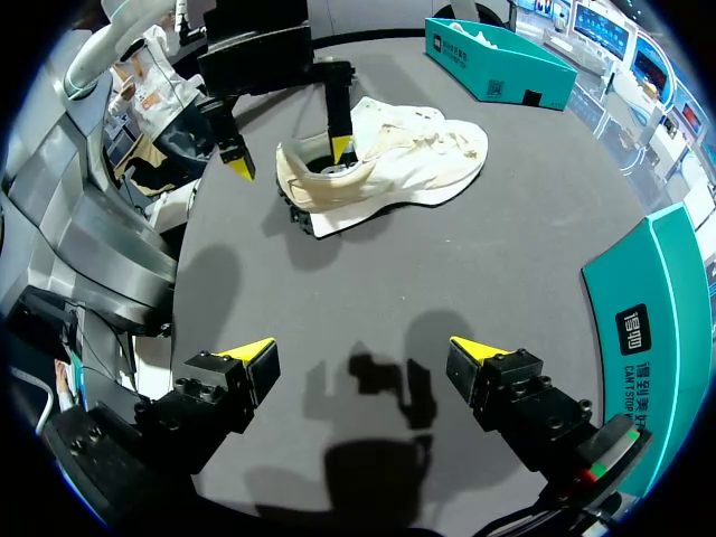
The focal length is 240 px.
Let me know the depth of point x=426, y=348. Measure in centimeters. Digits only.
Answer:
22.7
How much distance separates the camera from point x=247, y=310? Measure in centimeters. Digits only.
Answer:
27.0
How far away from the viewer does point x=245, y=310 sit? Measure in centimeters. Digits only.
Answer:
27.0
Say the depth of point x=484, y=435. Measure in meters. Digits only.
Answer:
0.174
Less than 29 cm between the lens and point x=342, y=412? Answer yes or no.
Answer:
Yes
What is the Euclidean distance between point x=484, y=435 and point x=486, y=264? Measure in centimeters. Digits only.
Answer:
19.9
